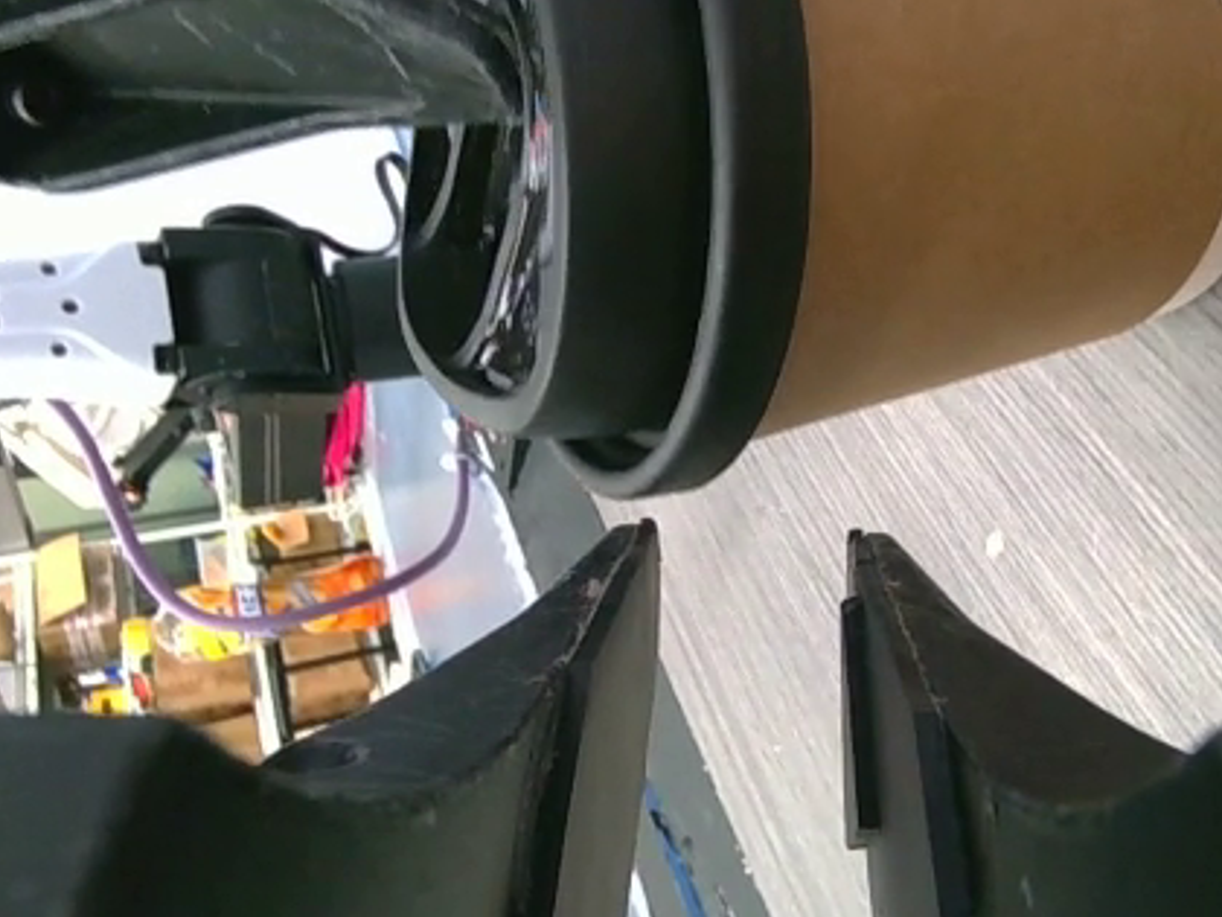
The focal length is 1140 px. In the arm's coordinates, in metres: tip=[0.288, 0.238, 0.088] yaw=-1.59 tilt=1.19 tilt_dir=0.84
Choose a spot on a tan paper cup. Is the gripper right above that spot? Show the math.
Tan paper cup: at (1043, 68)
Spot straight below the gripper: (1166, 481)
Offset right in the picture: about 0.026 m (as if seen from straight overhead; perspective puts the point's pixel left of the landing spot)
Offset up in the picture: about 0.061 m
Picture right, in the arm's axes = (cos(yaw), sin(yaw)) = (cos(-1.59), sin(-1.59)) = (-0.019, -1.000)
Picture up, in the arm's axes = (-sin(yaw), cos(yaw)) = (1.000, -0.019)
Move = offset right * picture right + offset up * picture up = 0.026 * (-0.019, -1.000) + 0.061 * (1.000, -0.019) = (0.061, -0.027) m
Goal = tip + move = (0.288, 0.238) + (0.061, -0.027) = (0.349, 0.211) m
Distance to move = sqrt(0.061^2 + (-0.027)^2) = 0.067 m
Lined up (within 0.02 m)? 0.067 >= 0.02, so no
